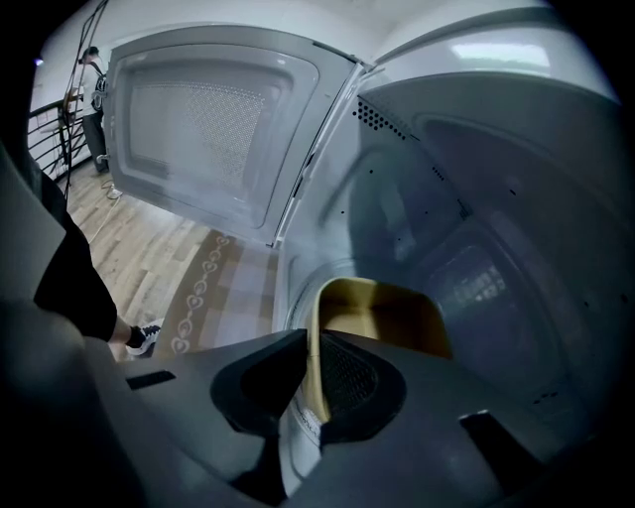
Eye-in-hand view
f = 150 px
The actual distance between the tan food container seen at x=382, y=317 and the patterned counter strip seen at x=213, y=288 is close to 19.7 cm.
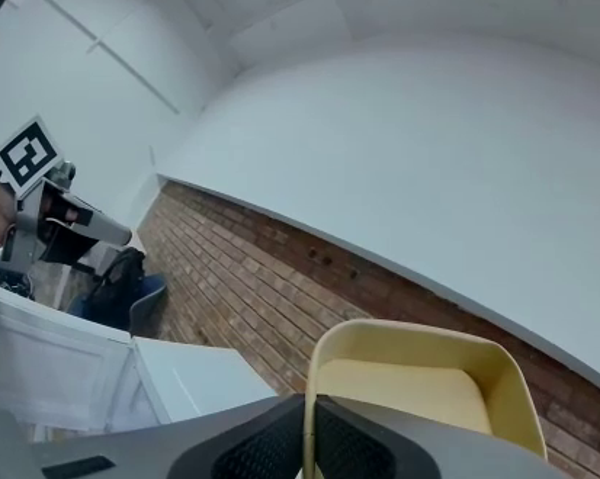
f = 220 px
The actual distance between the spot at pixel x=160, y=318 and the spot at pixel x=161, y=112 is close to 237.7 cm.
